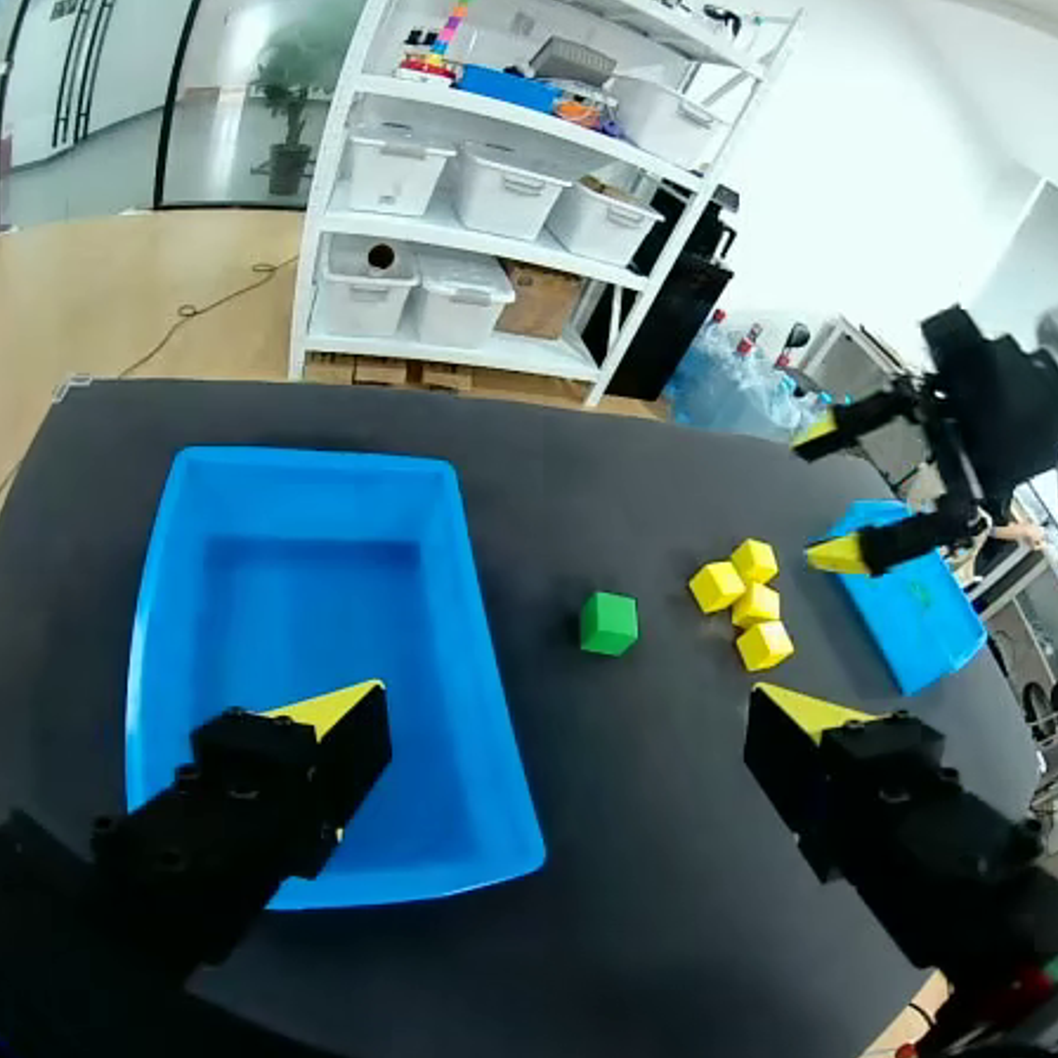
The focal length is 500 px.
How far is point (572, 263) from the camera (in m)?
1.421
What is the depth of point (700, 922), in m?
0.216
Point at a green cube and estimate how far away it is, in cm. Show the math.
Position in the image: (608, 622)
Opposite edges: (609, 593), (609, 655)
Apparent span = 655 - 593 = 62 px
True span: about 4.2 cm
Depth = focal length * true span / apparent span = 500 * 4.2 / 62 = 33.9 cm
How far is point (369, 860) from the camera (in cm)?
18.7
